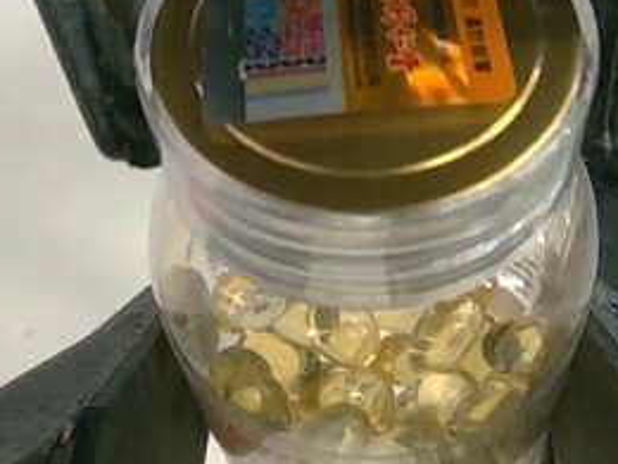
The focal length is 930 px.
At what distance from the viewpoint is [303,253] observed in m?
0.076

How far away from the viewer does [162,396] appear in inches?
4.32

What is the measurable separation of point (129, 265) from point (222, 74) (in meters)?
0.236

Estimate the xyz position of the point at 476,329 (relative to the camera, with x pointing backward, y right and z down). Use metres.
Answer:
(-0.092, 0.017, 0.010)

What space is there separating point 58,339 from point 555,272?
0.707 ft

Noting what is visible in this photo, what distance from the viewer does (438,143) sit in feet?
0.229

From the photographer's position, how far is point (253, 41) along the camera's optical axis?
0.246ft

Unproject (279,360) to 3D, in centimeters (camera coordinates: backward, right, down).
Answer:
(-9.3, -0.3, 1.3)

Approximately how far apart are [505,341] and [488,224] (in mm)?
23

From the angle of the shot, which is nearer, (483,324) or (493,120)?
(493,120)

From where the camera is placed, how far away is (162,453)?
11.0 centimetres

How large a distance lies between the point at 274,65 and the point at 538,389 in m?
0.051

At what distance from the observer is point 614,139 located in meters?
0.088

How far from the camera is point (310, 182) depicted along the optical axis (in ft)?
0.229

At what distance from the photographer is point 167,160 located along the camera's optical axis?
81 mm

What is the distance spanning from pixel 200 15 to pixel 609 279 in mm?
290

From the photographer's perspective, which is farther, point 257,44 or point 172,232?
point 172,232

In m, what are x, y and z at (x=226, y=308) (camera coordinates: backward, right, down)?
(-0.093, -0.008, 0.007)

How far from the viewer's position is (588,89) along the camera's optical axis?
2.91 inches

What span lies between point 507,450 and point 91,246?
0.705ft
